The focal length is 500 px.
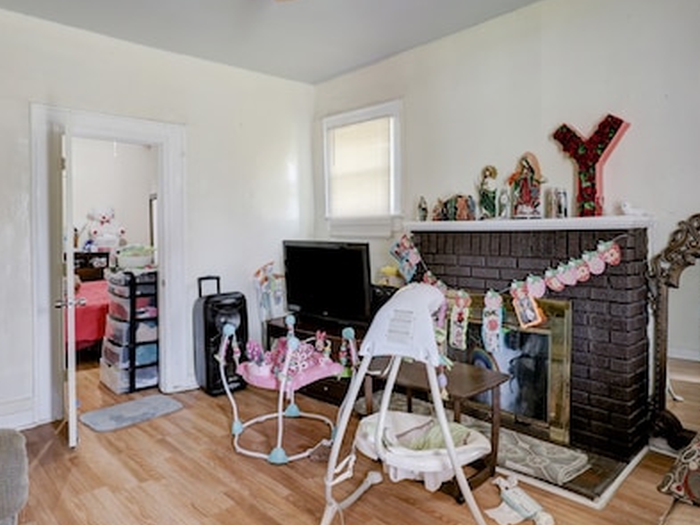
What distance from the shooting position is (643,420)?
111 inches

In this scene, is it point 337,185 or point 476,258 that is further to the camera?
point 337,185

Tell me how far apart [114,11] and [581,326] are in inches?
136

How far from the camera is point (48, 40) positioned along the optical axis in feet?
10.9

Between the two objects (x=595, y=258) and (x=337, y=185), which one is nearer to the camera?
(x=595, y=258)

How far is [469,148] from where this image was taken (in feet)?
11.7

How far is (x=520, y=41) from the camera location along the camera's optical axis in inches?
129

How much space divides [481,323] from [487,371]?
0.56 metres

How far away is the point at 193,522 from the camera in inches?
86.8

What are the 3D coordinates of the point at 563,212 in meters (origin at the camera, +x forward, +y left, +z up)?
(3.03, -1.29, 0.30)

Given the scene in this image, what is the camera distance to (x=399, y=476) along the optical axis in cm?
198

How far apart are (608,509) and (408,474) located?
103cm

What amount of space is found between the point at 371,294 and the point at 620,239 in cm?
168

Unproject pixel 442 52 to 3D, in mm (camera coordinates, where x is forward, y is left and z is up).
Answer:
(3722, -683, 1549)

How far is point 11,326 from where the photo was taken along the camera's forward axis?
322 cm

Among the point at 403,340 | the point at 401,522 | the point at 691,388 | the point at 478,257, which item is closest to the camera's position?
the point at 403,340

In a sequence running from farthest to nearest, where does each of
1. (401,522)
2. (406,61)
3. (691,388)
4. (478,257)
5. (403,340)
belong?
(406,61) > (478,257) > (691,388) > (401,522) > (403,340)

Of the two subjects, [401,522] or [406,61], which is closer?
[401,522]

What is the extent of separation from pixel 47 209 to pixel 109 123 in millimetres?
759

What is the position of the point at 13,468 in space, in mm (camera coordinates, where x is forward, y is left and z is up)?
(1316, 913, -562)

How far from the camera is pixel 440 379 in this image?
2.26m

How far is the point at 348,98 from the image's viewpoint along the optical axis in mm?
4501

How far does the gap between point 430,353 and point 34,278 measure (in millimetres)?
2873
